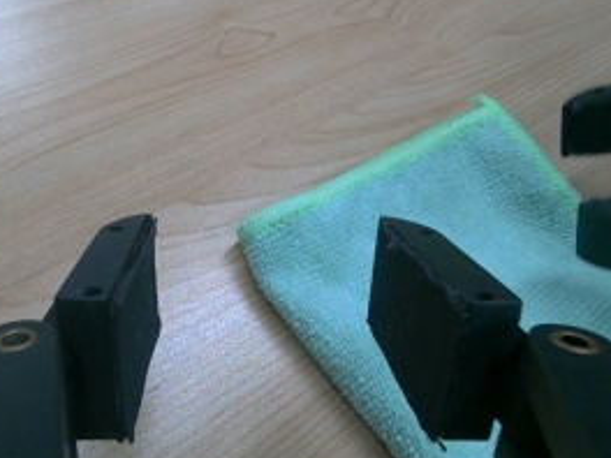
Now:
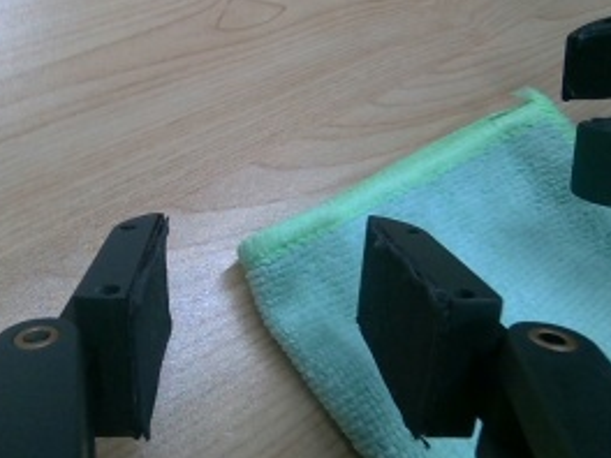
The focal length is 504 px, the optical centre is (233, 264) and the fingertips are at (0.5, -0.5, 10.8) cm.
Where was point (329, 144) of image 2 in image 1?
[314, 147]
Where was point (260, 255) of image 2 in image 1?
[254, 233]
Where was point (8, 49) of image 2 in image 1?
[48, 80]
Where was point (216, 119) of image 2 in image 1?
[218, 129]
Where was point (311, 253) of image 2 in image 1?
[295, 231]
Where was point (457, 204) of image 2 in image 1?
[418, 191]
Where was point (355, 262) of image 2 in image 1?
[331, 238]
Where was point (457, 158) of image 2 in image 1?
[419, 153]
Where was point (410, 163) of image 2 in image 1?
[379, 158]
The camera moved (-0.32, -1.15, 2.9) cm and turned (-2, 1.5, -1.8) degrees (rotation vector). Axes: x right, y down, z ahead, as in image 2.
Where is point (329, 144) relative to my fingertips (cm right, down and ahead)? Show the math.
Same point in image 1: (314, 147)
Lens distortion: small
Without the rotation = (314, 147) rotated by (2, -1.5, 1.8) degrees = (305, 131)
Disparity in x = 305 - 329 = -24 px
Pixels from centre = 305 - 233 = 72 px
Depth = (focal length × move right - pixels from centre × move ahead) / disparity = (504 × (-0.32) - 72 × 2.9) / (-24) = (-161.28 - 208.8) / (-24) = -370.08 / (-24) = 15.4 cm
Right of the camera = (x - centre x) × depth / focal length = (329 - 233) × 15.4 / 504 = 2.9 cm
Down from the camera = (y - centre y) × depth / focal length = (144 - 264) × 15.4 / 504 = -3.7 cm
Offset = (right, down, depth) - fingertips = (2.9, -3.7, 15.4) - (0.5, -0.5, 10.8) = (2.4, -3.2, 4.6) cm
Between the fingers? no
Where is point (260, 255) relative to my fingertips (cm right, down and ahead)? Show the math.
Same point in image 1: (254, 233)
Lens distortion: small
Without the rotation = (254, 233) rotated by (2, -1.5, 1.8) degrees = (242, 216)
Disparity in y = 216 - 255 = -39 px
Pixels from centre = 216 - 264 = -48 px
Depth = (focal length × move down - pixels from centre × move ahead) / disparity = (504 × (-1.15) - (-48) × 2.9) / (-39) = (-579.6 - (-139.2)) / (-39) = -440.4 / (-39) = 11.3 cm
Right of the camera = (x - centre x) × depth / focal length = (260 - 233) × 11.3 / 504 = 0.6 cm
Down from the camera = (y - centre y) × depth / focal length = (255 - 264) × 11.3 / 504 = -0.2 cm
Offset = (right, down, depth) - fingertips = (0.6, -0.2, 11.3) - (0.5, -0.5, 10.8) = (0.1, 0.3, 0.5) cm
Between the fingers? yes
